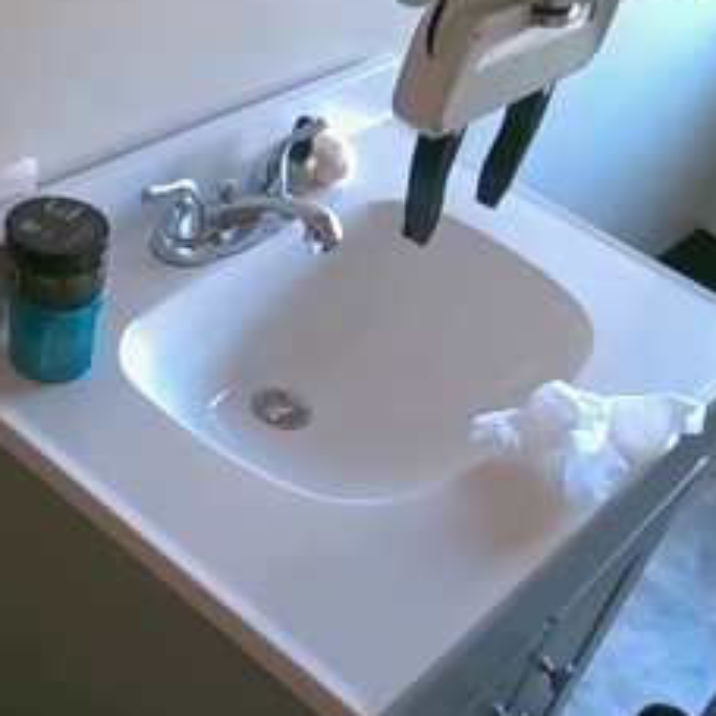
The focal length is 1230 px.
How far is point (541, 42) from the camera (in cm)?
76.2
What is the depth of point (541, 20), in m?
0.730
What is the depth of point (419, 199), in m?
0.806
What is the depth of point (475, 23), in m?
0.690
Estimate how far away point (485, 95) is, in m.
0.745
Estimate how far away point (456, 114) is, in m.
0.732
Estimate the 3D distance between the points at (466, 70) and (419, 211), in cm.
12.1
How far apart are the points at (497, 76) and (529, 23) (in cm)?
3.5
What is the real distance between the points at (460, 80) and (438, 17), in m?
0.042
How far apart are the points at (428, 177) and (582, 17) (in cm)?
14.3
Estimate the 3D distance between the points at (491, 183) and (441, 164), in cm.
11.1
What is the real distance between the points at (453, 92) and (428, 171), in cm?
7.9
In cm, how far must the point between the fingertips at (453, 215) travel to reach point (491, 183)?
4.2
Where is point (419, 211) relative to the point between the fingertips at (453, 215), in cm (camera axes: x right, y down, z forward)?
-3.2, 0.6, -4.4
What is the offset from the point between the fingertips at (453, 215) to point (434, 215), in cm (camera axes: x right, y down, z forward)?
-2.3, 0.9, -5.1
